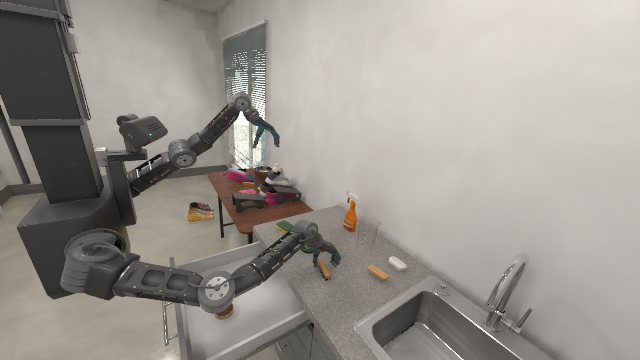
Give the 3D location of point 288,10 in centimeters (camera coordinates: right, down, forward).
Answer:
(-25.2, -135.8, 185.8)

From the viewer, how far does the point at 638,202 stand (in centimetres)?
59.8

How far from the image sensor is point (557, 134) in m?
0.70

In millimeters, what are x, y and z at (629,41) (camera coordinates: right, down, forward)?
(769, -344, 576)

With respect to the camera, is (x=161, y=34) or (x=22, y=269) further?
(x=161, y=34)

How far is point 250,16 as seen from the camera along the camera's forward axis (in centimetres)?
250.5

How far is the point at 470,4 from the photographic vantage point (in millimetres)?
840

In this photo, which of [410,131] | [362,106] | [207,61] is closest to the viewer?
[410,131]

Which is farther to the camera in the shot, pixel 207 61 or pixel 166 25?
pixel 207 61

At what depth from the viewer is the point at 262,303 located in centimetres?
103.2

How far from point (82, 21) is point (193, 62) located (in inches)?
48.23

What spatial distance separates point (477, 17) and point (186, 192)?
12.700 feet

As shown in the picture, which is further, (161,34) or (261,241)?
(161,34)

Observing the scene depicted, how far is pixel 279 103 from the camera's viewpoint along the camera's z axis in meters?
2.21

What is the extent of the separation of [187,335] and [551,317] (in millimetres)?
1231

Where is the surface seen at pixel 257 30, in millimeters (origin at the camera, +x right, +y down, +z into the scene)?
(-636, -1521, 2361)

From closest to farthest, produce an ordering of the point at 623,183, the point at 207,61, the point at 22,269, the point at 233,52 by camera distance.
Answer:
the point at 623,183, the point at 22,269, the point at 233,52, the point at 207,61

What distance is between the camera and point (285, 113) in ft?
7.02

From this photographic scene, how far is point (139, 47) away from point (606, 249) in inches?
183.47

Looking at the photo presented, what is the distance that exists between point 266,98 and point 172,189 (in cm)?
232.7

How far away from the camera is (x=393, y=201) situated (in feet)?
4.10

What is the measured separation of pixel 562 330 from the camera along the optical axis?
75.3 centimetres

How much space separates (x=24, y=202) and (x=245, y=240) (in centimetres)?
292.6
